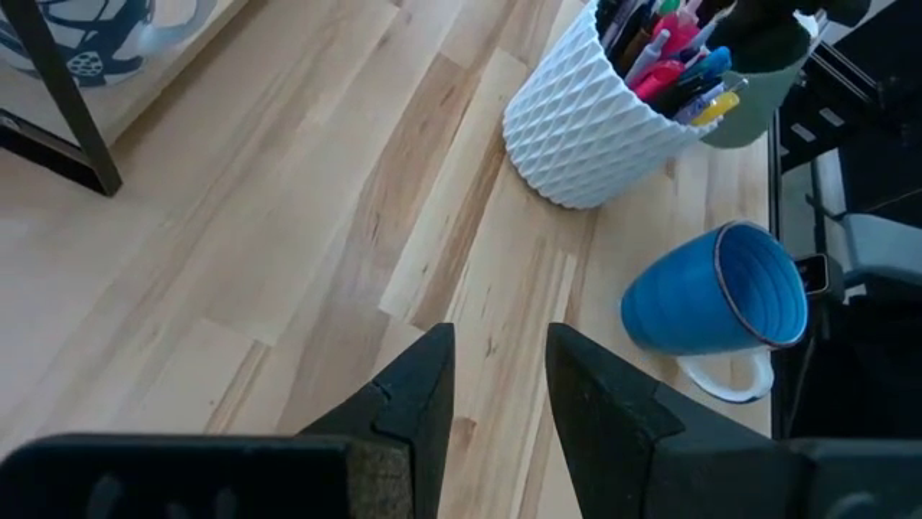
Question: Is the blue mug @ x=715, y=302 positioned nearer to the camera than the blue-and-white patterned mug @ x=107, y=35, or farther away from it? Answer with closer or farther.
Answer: Farther.

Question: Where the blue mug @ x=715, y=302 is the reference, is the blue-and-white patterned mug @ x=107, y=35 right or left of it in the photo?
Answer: Left.

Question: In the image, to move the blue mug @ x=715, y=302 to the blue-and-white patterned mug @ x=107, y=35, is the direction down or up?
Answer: Up.

